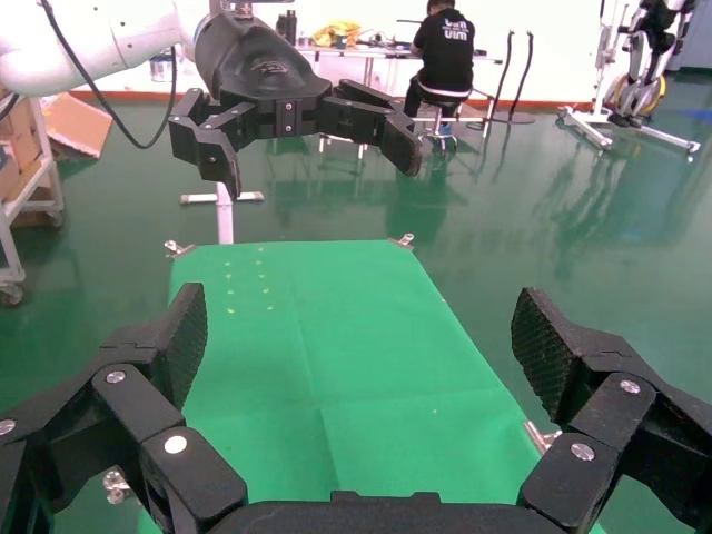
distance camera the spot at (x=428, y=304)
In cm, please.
105 centimetres
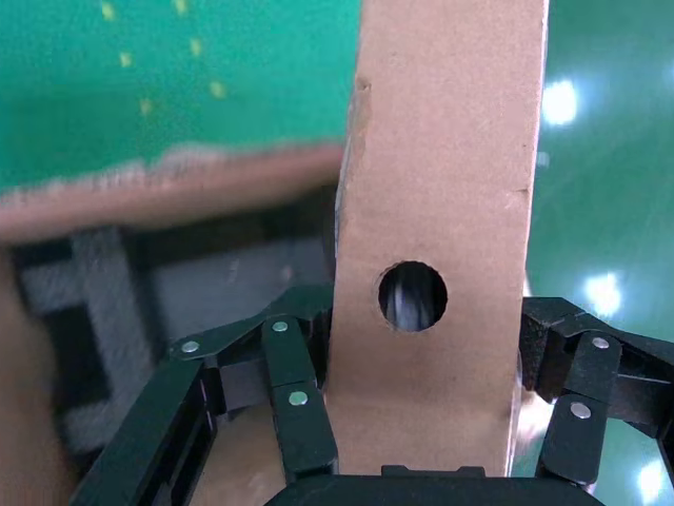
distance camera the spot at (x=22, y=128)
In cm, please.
49 centimetres
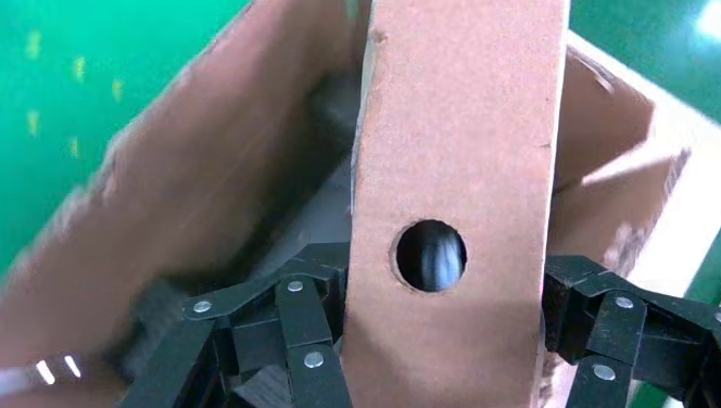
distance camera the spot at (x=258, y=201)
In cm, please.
48 centimetres
